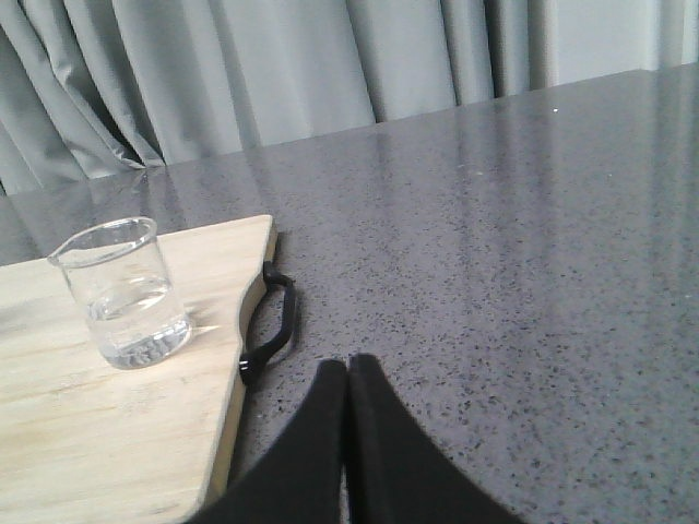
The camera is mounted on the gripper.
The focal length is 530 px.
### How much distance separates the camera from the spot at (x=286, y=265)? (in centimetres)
37.4 cm.

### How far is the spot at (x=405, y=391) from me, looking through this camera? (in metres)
0.232 m.

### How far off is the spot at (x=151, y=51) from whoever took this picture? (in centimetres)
67.0 cm.

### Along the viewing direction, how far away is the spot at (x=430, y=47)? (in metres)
0.680 m.

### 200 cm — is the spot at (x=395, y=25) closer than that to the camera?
Yep.

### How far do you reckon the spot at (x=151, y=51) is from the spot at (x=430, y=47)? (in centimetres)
34.9 cm.

